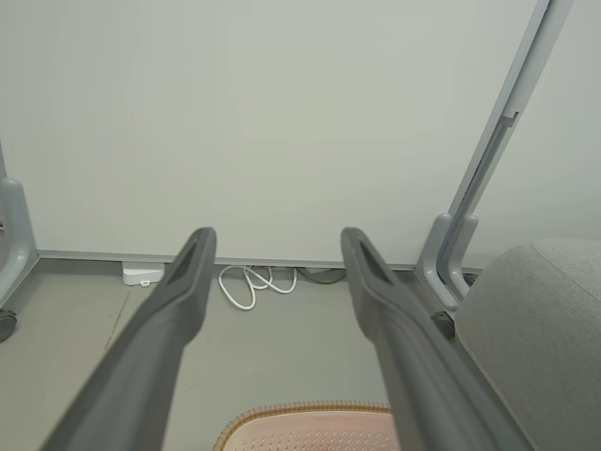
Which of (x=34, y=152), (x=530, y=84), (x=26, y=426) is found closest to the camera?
(x=26, y=426)

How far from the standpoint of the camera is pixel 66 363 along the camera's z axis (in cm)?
58.0

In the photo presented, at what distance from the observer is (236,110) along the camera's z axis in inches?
24.55

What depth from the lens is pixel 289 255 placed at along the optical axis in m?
0.824

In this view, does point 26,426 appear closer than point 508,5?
Yes

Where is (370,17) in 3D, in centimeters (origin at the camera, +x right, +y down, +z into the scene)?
(12.3, -36.6, 58.2)

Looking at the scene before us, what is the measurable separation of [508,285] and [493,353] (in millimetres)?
115

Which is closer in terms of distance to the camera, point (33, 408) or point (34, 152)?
point (33, 408)

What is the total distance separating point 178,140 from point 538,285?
2.134 ft

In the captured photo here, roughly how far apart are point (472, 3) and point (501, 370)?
0.637 meters

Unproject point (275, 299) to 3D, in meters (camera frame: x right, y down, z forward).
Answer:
(-0.058, 0.176, 0.815)

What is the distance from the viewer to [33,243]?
68.6 cm

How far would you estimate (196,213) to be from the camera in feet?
2.361

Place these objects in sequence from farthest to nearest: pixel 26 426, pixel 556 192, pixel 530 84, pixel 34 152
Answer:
1. pixel 556 192
2. pixel 530 84
3. pixel 34 152
4. pixel 26 426

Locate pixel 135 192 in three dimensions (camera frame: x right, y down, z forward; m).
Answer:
(-0.332, -0.067, 0.670)

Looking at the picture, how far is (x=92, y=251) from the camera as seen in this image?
724 millimetres

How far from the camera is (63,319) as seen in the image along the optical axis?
65.2 centimetres

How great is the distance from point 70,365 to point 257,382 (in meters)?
0.328

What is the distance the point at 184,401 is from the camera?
56.4 centimetres

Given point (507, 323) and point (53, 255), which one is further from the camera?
point (53, 255)

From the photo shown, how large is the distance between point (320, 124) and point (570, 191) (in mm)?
696

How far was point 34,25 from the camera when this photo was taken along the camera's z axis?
0.494 m

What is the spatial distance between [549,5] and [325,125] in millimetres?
491
